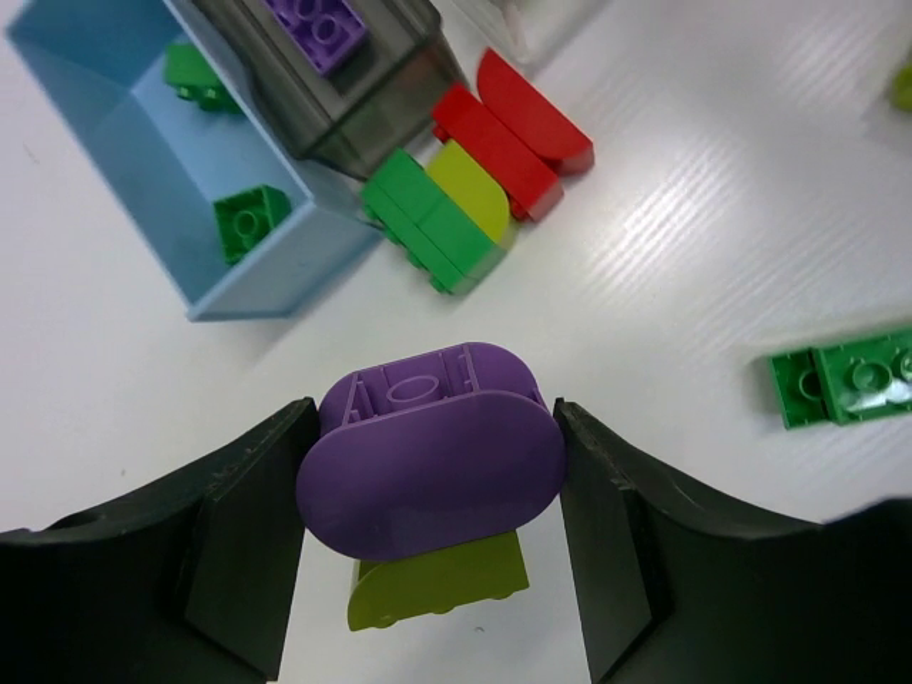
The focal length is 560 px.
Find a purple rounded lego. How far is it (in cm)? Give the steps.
Pixel: (438, 452)
Edge pixels: (296, 486), (553, 420)
Size in the image = √((553 − 296)² + (486 − 420)²) = 265 px
True size ≈ 5.7 cm
Distance from the camera = focal length × true size ÷ size in the image = 560 × 5.7 ÷ 265 = 12.0 cm
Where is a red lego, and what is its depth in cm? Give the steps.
Pixel: (536, 121)
Edge pixels: (479, 68), (587, 169)
Size in the image = √((587 − 479)² + (169 − 68)²) = 148 px
True size ≈ 6.4 cm
Distance from the camera = focal length × true size ÷ size in the image = 560 × 6.4 ÷ 148 = 24.2 cm
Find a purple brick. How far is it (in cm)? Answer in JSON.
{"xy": [328, 29], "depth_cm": 26.6}
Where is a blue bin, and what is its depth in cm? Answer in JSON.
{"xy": [168, 157], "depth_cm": 30.3}
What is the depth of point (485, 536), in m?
0.13
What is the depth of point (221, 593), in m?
0.09
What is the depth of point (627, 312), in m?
0.26
